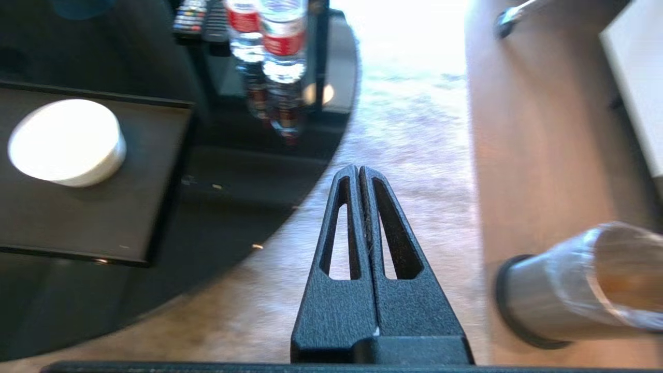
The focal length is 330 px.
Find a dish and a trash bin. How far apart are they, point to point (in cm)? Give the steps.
Dish: pixel (67, 143), depth: about 44.4 cm
Trash bin: pixel (575, 285), depth: about 59.2 cm
Gap across the image: about 82.7 cm
Depth gap = 59.2 - 44.4 = 14.8 cm
Distance = sqrt(gap across the image^2 + depth gap^2) = sqrt(82.7^2 + 14.8^2) = 84.0 cm
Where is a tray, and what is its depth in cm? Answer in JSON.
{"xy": [103, 217], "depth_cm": 42.2}
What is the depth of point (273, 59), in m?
0.501
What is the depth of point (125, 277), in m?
0.396
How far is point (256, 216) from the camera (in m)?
0.437
